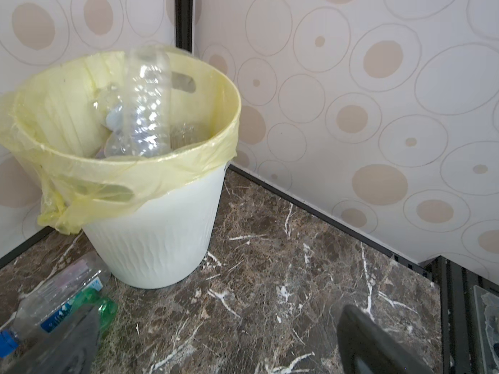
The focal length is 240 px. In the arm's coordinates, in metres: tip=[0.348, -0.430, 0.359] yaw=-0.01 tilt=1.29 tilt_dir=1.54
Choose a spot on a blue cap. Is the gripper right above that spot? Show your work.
Blue cap: at (4, 344)
Spot straight below the gripper: below the image
Gap right in the image ~ -0.267 m
Gap up in the image ~ 0.069 m
Image right, in the arm's axes = (cos(yaw), sin(yaw)) = (cos(-0.01), sin(-0.01)) = (1.000, -0.010)
Image up, in the arm's axes = (-sin(yaw), cos(yaw)) = (0.010, 1.000)
Move = gap right * image right + gap up * image up = -0.267 * (1.000, -0.010) + 0.069 * (0.010, 1.000) = (-0.266, 0.072) m
Target = tip + move = (0.348, -0.430) + (-0.266, 0.072) = (0.082, -0.358) m
Length of the move = sqrt((-0.266)**2 + 0.072**2) = 0.276 m
Lined up (within 0.02 m)? 0.276 >= 0.02, so no
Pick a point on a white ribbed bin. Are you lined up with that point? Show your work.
White ribbed bin: at (150, 245)
Spot straight below the gripper: below the image
Gap right in the image ~ -0.072 m
Gap up in the image ~ 0.149 m
Image right, in the arm's axes = (cos(yaw), sin(yaw)) = (cos(-0.01), sin(-0.01)) = (1.000, -0.010)
Image up, in the arm's axes = (-sin(yaw), cos(yaw)) = (0.010, 1.000)
Move = gap right * image right + gap up * image up = -0.072 * (1.000, -0.010) + 0.149 * (0.010, 1.000) = (-0.071, 0.150) m
Target = tip + move = (0.348, -0.430) + (-0.071, 0.150) = (0.277, -0.280) m
Length of the move = sqrt((-0.071)**2 + 0.150**2) = 0.166 m
Lined up (within 0.02 m)? 0.166 >= 0.02, so no
